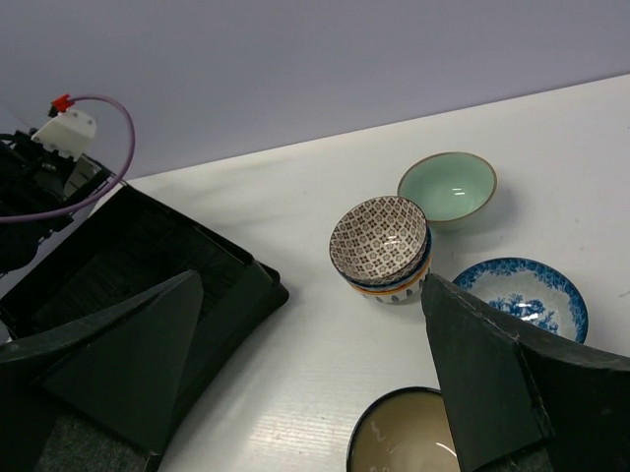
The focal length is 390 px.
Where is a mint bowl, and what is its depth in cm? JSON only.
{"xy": [448, 188], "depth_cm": 51.8}
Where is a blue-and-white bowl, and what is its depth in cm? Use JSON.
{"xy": [522, 296], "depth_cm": 38.3}
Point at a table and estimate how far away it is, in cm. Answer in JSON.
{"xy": [313, 296], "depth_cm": 53.0}
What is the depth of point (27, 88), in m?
0.76
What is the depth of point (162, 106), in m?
0.74
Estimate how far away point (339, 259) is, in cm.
44.2
